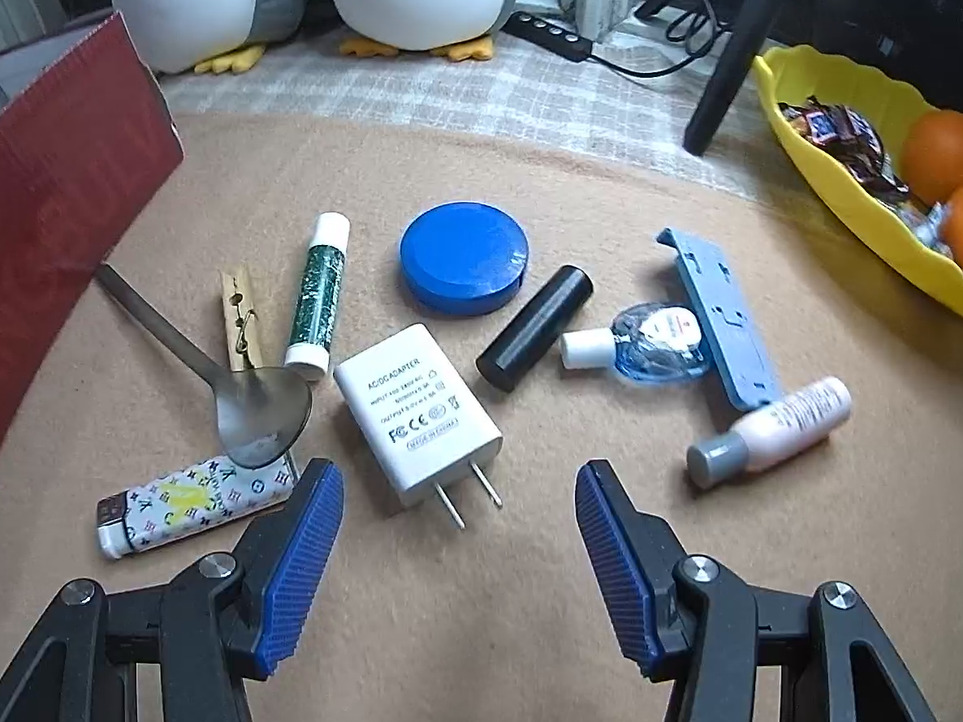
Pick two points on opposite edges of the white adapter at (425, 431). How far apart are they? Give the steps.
Real size: about 3.4 cm
Opposite edges: (377, 458), (479, 402)
Apparent size = sqrt((479 - 377)^2 + (458 - 402)^2) = 116 px
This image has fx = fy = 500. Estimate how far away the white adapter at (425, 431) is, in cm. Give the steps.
Depth = focal length * real size / apparent size = 500 * 3.4 / 116 = 14.7 cm
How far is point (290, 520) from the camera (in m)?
0.090
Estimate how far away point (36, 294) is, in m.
0.171
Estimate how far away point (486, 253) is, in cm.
18.8
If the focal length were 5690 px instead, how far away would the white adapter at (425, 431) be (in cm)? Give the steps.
Depth = focal length * real size / apparent size = 5690 * 3.4 / 116 = 166.8 cm
